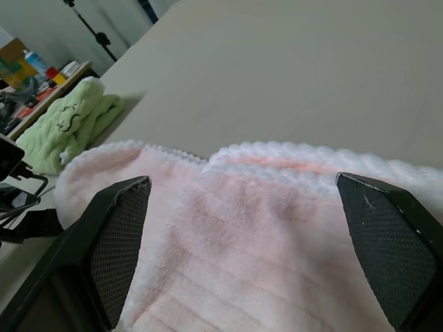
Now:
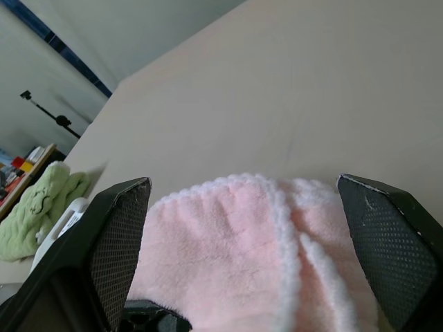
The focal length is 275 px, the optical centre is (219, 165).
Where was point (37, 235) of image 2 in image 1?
[61, 155]
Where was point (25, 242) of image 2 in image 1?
[48, 159]
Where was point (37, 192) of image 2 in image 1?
[66, 107]
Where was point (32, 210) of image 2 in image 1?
[59, 126]
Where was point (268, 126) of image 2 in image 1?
[379, 88]
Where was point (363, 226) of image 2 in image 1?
on the gripper
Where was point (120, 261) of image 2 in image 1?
on the gripper
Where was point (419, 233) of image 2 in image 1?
on the gripper
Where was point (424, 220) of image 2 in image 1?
on the gripper
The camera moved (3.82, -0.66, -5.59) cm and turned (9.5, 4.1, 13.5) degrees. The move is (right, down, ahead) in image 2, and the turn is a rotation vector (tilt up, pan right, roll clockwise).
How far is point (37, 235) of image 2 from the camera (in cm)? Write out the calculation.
Match in image 1: (61, 155)
Lens distortion: small
Corrected for the turn = (61, 155) rotated by (-9.5, -4.1, -13.5) degrees = (38, 243)
Parallax in y = 243 - 235 = 8 px, too small to triangulate
Estimated depth ≈ 40.0 cm
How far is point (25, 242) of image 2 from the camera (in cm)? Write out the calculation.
Match in image 1: (48, 159)
Lens distortion: small
Corrected for the turn = (48, 159) rotated by (-9.5, -4.1, -13.5) degrees = (24, 251)
Parallax in y = 251 - 242 = 9 px, too small to triangulate
Estimated depth ≈ 39.7 cm
